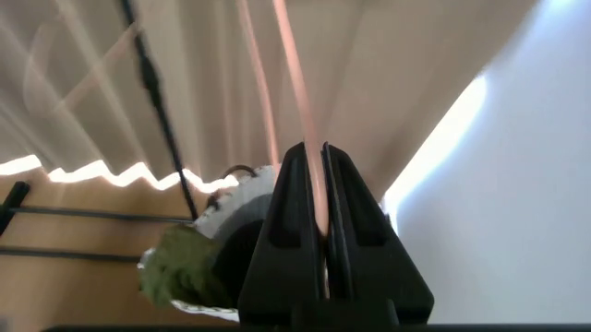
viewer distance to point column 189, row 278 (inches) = 25.6
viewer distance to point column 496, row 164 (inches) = 27.2
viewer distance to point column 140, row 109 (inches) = 37.1
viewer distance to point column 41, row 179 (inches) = 44.1
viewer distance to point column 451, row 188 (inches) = 32.2
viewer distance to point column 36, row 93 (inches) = 33.4
